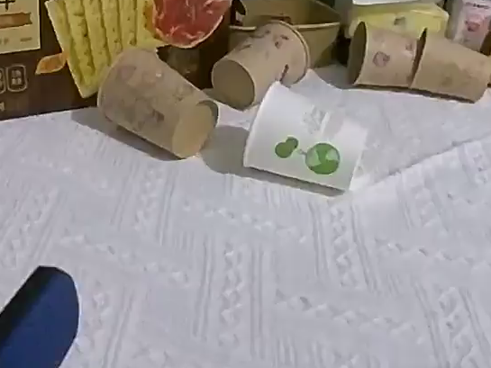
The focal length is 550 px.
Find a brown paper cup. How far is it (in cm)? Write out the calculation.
Location: (155, 103)
Opposite edges: (109, 70), (207, 139)
Apparent span = √((207 − 109)² + (139 − 70)²) = 120 px
Physical span ≈ 10.1 cm
Distance = focal length × physical span ÷ apparent span = 550 × 10.1 ÷ 120 = 46.3 cm
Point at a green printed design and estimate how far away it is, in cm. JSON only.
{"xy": [323, 158], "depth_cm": 40.9}
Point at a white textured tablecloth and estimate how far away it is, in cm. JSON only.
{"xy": [225, 308], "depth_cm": 30.8}
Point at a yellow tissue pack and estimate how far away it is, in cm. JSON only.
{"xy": [392, 13], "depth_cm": 65.3}
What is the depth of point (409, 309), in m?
0.326
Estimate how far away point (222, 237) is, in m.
0.365
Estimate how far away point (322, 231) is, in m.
0.388
